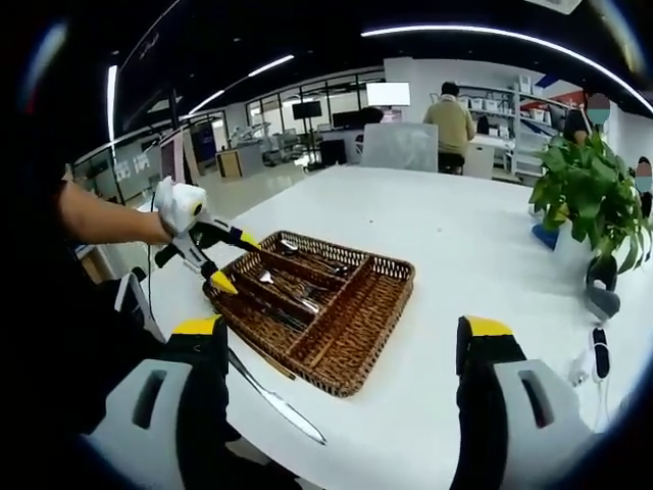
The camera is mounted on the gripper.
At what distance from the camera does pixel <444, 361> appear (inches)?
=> Its depth is about 9 in.
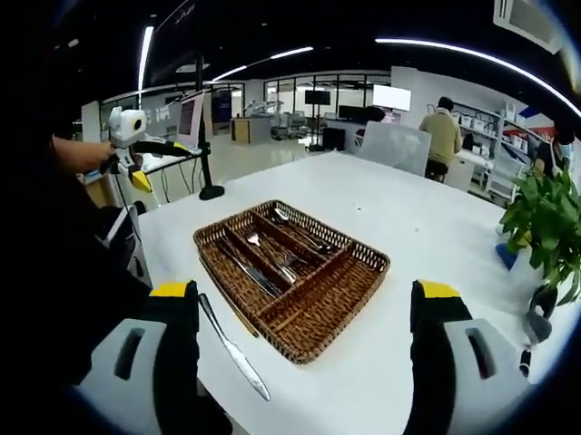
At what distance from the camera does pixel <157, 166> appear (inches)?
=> Its depth is about 21 in.
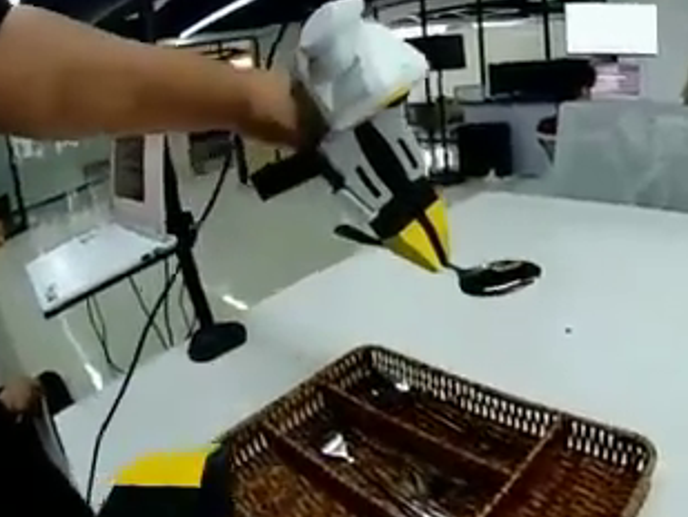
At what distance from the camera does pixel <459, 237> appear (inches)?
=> Its depth is about 38 in.
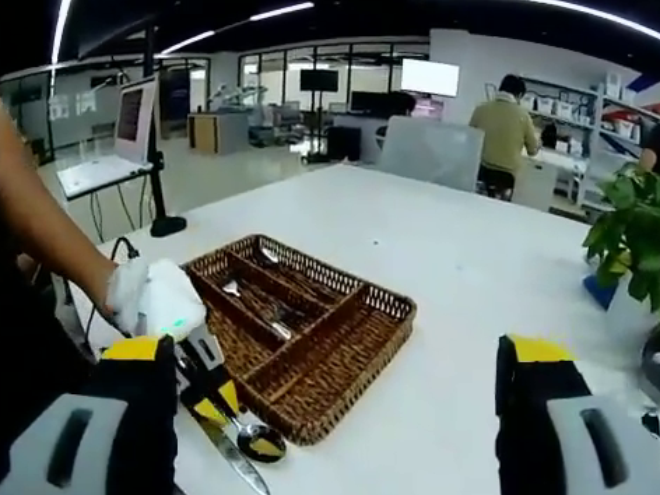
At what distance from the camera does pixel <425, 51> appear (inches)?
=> Its depth is about 174 in.
